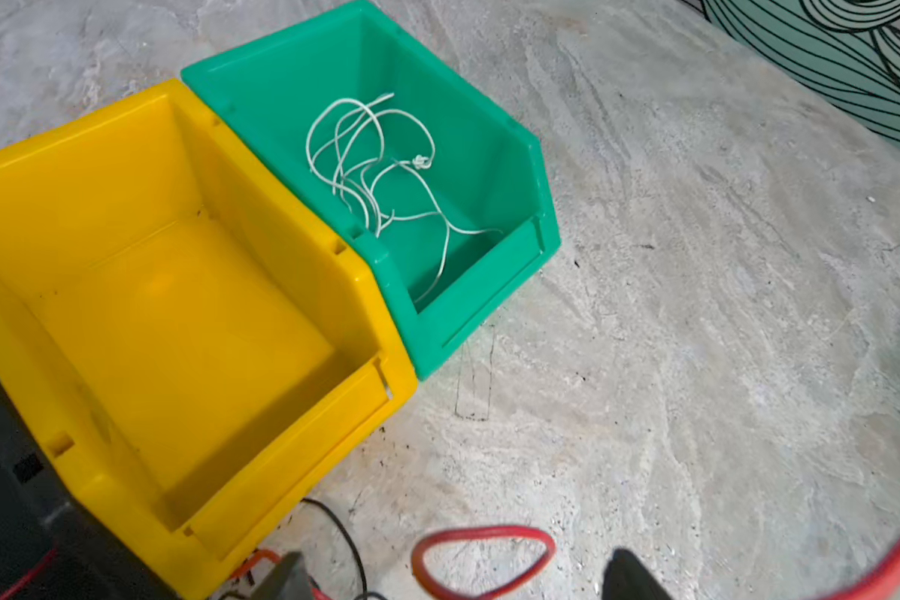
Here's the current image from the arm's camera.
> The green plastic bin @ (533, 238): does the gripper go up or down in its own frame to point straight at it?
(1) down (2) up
1
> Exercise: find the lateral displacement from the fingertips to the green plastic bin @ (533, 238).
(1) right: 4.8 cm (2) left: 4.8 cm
1
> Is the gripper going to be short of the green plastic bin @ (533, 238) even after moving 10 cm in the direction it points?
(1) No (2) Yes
2
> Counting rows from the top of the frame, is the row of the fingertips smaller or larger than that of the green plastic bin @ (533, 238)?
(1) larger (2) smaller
1
